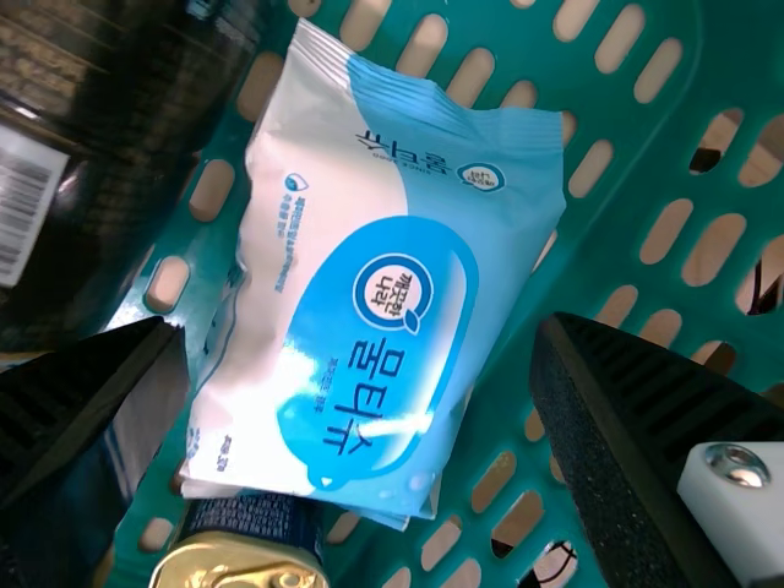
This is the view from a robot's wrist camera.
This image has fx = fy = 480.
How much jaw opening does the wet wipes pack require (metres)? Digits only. 0.071
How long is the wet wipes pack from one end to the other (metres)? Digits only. 0.124
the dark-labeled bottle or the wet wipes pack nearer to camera dark-labeled bottle
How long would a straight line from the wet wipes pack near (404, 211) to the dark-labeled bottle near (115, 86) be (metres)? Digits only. 0.064
